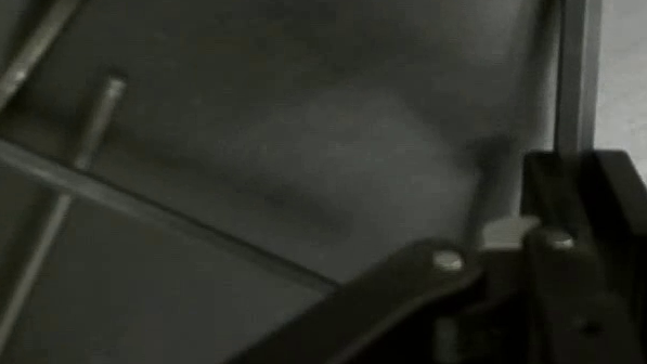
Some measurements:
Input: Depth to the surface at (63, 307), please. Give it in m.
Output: roughly 0.196m
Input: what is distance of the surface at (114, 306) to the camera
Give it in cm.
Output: roughly 19.7cm
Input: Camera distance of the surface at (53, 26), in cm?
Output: roughly 16.6cm
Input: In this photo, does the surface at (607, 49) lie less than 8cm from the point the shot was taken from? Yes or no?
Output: no
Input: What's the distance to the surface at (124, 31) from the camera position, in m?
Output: roughly 0.169m
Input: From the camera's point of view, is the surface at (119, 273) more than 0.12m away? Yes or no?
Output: yes
